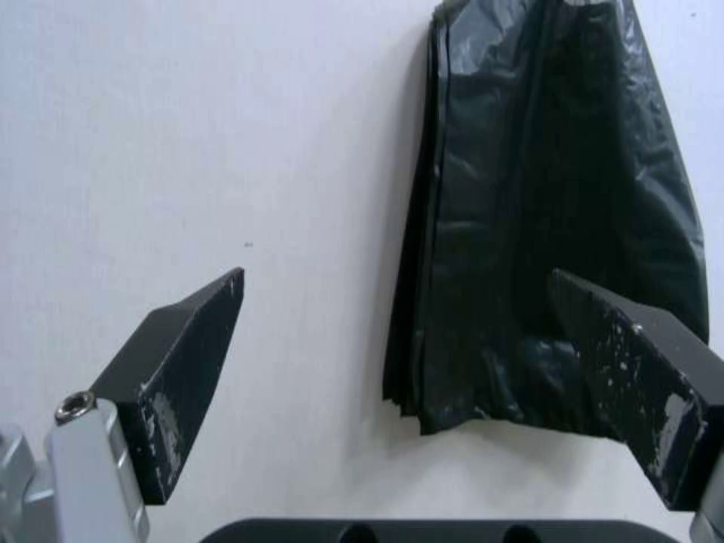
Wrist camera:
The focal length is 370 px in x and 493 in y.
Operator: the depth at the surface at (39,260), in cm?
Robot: ~34.4 cm.
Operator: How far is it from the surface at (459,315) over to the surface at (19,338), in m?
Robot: ~0.423 m.
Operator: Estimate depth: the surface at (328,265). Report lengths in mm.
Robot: ~381 mm.
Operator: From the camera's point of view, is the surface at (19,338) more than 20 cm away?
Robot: Yes.
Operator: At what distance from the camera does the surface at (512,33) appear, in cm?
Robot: ~33.3 cm.
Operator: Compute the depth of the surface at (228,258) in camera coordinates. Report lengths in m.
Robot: ~0.367 m.
